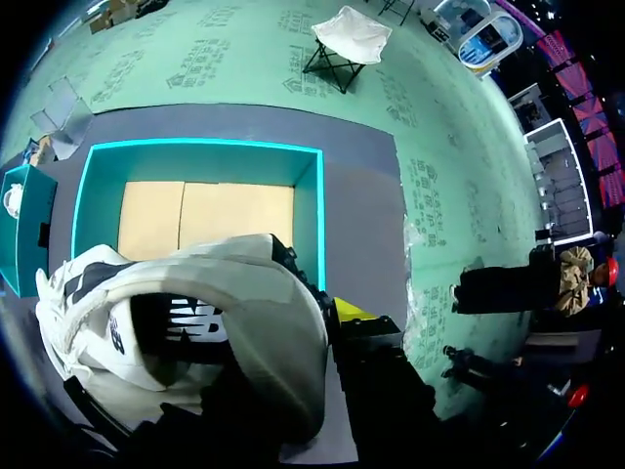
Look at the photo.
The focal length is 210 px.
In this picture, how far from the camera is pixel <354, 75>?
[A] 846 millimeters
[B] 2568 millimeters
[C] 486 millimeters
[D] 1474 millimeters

[D] 1474 millimeters

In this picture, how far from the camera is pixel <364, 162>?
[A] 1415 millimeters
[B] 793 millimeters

[A] 1415 millimeters

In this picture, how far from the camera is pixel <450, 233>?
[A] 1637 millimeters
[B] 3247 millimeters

[A] 1637 millimeters

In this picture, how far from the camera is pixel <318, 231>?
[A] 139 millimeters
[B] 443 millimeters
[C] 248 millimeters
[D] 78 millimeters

[C] 248 millimeters

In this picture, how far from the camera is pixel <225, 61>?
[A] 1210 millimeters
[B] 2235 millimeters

[A] 1210 millimeters

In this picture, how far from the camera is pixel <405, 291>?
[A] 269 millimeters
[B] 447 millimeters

[B] 447 millimeters

